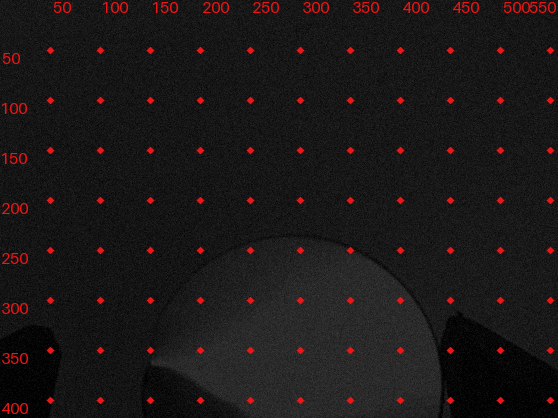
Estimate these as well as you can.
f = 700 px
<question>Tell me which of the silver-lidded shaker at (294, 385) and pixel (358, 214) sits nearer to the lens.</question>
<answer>I'd say the silver-lidded shaker at (294, 385).</answer>
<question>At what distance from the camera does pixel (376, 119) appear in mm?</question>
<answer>Close to 311 millimeters.</answer>
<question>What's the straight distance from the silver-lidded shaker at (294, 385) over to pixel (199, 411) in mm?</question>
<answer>Just about 18 millimeters.</answer>
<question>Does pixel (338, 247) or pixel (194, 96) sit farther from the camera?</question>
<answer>Pixel (194, 96) lies farther out.</answer>
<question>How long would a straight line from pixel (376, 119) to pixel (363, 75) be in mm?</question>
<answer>Approximately 23 millimeters.</answer>
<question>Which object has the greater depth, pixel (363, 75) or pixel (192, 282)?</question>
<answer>Pixel (363, 75) is more distant.</answer>
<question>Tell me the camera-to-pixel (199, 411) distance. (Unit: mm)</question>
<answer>Around 127 millimeters.</answer>
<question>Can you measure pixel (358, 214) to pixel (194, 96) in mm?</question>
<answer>Around 94 millimeters.</answer>
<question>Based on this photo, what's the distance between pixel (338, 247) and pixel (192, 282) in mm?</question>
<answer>Best guess: 30 millimeters.</answer>
